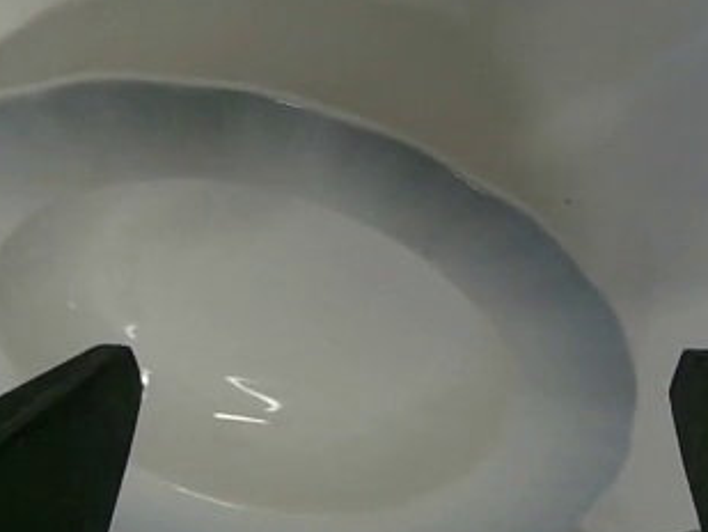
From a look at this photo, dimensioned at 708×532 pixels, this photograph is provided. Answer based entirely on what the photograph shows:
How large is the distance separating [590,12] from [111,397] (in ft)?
0.350

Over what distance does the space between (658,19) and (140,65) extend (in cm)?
10.5

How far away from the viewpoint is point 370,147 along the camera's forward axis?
0.530 feet

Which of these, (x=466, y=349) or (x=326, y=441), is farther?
(x=326, y=441)

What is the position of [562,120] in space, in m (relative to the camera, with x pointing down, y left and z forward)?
(-0.030, -0.043, 0.181)

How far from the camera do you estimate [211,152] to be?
0.170 m

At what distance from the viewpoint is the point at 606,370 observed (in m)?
0.194

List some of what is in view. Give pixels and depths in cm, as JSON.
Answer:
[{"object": "whitish plate", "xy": [237, 285], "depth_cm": 23.5}]

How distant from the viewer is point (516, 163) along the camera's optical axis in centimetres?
19.1

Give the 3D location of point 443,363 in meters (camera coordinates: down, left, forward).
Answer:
(0.026, -0.024, 0.241)

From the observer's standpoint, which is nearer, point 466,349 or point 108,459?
point 108,459

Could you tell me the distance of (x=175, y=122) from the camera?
16.5 cm

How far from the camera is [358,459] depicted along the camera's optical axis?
10.55 inches

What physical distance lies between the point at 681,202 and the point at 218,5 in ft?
0.344

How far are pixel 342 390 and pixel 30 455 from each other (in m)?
0.152

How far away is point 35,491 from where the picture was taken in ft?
0.374

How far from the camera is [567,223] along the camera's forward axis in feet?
0.657

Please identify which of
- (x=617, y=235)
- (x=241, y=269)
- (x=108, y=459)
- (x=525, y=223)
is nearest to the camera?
(x=108, y=459)
